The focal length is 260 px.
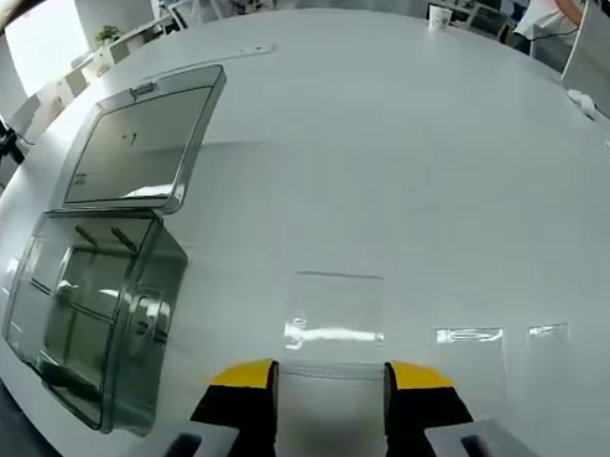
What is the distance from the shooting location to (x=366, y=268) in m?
0.146

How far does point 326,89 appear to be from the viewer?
0.887ft

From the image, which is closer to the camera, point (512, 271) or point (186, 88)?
point (512, 271)

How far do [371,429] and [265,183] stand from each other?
171mm

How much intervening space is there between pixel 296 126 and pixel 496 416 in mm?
269

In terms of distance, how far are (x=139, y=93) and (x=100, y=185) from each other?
0.284 ft

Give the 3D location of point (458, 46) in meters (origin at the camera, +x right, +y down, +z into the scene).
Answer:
(0.365, -0.464, 0.445)

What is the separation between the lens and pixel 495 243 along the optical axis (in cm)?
14.7

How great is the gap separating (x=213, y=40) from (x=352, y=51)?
394mm

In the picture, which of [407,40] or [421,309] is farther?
[407,40]

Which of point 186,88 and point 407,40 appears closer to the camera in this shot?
point 186,88

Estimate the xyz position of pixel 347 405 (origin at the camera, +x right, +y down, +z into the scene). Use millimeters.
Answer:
(19, 86, 105)

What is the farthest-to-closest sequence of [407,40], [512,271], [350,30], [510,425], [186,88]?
[350,30], [407,40], [186,88], [512,271], [510,425]

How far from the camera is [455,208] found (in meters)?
0.166

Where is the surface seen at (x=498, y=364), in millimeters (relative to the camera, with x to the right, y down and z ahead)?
(110, 76, 103)

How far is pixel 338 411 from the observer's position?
103mm

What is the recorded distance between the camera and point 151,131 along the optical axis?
0.161 meters

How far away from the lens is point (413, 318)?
0.126 meters

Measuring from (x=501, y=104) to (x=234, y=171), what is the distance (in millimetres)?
372

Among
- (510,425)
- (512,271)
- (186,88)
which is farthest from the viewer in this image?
(186,88)

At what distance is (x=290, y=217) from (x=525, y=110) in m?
0.405

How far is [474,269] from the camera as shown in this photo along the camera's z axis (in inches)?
5.46

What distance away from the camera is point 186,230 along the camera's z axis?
171mm
